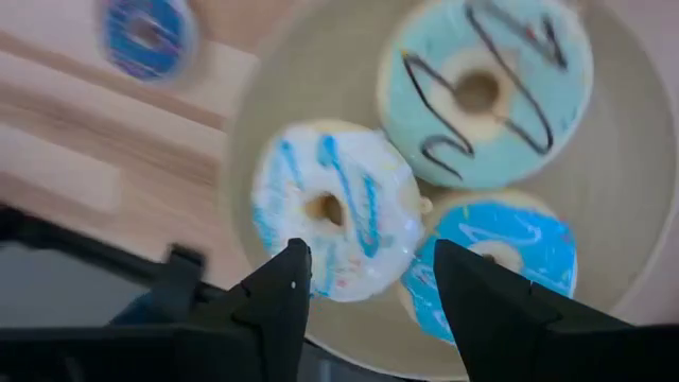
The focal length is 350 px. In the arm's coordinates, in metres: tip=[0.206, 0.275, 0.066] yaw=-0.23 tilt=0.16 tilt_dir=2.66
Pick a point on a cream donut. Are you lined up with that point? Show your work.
Cream donut: pixel (331, 210)
Where the gripper would land: (378, 219)
Offset right in the image ≈ -0.022 m
Offset up in the image ≈ -0.004 m
Image right, in the arm's axes = (cos(yaw), sin(yaw)) = (cos(-0.23), sin(-0.23)) = (0.974, -0.228)
Image up, in the arm's axes = (-sin(yaw), cos(yaw)) = (0.228, 0.974)
Move = offset right × image right + offset up × image up = -0.022 × (0.974, -0.228) + (-0.004) × (0.228, 0.974) = (-0.022, 0.001) m
New position = tip + move = (0.206, 0.275) + (-0.022, 0.001) = (0.184, 0.276) m
Distance to move = √((-0.022)² + 0.001²) = 0.022 m
Lined up (within 0.02 m)? 0.022 ≥ 0.02, so no
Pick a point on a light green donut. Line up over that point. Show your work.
Light green donut: pixel (484, 90)
Where the gripper would land: (378, 219)
Offset right in the image ≈ 0.040 m
Offset up in the image ≈ 0.047 m
Image right, in the arm's axes = (cos(yaw), sin(yaw)) = (cos(-0.23), sin(-0.23)) = (0.974, -0.228)
Image up, in the arm's axes = (-sin(yaw), cos(yaw)) = (0.228, 0.974)
Move = offset right × image right + offset up × image up = 0.040 × (0.974, -0.228) + 0.047 × (0.228, 0.974) = (0.050, 0.037) m
New position = tip + move = (0.206, 0.275) + (0.050, 0.037) = (0.256, 0.312) m
Distance to move = √(0.050² + 0.037²) = 0.062 m
Already lined up (within 0.02 m)? 0.062 ≥ 0.02, so no
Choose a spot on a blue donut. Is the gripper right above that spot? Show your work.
Blue donut: pixel (541, 248)
Where the gripper would land: (378, 219)
Offset right in the image ≈ 0.068 m
Offset up in the image ≈ -0.016 m
Image right, in the arm's axes = (cos(yaw), sin(yaw)) = (cos(-0.23), sin(-0.23)) = (0.974, -0.228)
Image up, in the arm's axes = (-sin(yaw), cos(yaw)) = (0.228, 0.974)
Move = offset right × image right + offset up × image up = 0.068 × (0.974, -0.228) + (-0.016) × (0.228, 0.974) = (0.063, -0.031) m
New position = tip + move = (0.206, 0.275) + (0.063, -0.031) = (0.269, 0.244) m
Distance to move = √(0.063² + (-0.031)²) = 0.070 m
Lined up (within 0.02 m)? 0.070 ≥ 0.02, so no
